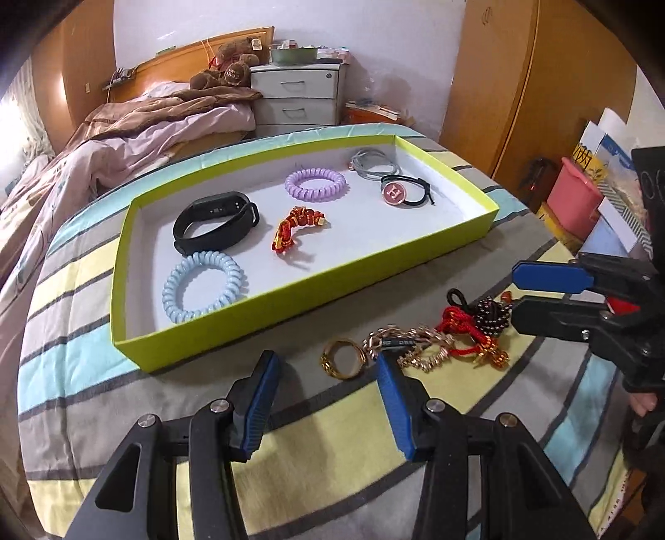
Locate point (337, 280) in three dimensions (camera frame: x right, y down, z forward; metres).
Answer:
(0.004, -0.005, 0.131)

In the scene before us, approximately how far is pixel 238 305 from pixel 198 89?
1.290 m

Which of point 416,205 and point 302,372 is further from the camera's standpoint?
point 416,205

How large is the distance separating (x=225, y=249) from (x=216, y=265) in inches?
0.73

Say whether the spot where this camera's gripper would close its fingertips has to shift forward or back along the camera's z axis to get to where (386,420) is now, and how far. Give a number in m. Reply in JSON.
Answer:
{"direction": "back", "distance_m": 0.020}

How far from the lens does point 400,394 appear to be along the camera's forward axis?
0.279ft

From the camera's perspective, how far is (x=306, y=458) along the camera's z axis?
0.098 m

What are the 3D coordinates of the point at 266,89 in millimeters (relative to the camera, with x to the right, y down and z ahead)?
(-280, -889, 848)

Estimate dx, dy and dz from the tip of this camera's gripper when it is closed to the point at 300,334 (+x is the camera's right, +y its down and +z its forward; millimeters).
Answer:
(-15, -11, 5)

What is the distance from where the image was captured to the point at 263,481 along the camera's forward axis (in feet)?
0.290

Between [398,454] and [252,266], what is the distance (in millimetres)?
138

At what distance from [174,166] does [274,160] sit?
14.8cm

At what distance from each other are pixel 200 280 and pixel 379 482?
154mm

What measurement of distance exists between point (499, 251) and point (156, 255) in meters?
0.284

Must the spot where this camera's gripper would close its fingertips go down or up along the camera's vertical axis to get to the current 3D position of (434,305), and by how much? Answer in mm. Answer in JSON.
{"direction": "up", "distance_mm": 25}

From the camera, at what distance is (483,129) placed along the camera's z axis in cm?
71.4

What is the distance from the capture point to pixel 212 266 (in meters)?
0.158

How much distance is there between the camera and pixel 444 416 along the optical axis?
70 mm

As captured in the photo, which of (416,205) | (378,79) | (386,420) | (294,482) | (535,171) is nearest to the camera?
(294,482)

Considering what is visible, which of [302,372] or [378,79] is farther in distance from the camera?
[378,79]

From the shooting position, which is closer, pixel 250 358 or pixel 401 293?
pixel 250 358

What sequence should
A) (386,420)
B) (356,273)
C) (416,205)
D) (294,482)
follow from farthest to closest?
(416,205)
(356,273)
(386,420)
(294,482)

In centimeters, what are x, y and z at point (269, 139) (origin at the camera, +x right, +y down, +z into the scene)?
(-7.9, -19.8, 28.7)

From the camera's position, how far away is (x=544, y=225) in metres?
0.227

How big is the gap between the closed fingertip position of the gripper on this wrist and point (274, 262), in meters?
0.071

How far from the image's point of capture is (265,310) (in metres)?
0.120

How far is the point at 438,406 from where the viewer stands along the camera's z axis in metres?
0.074
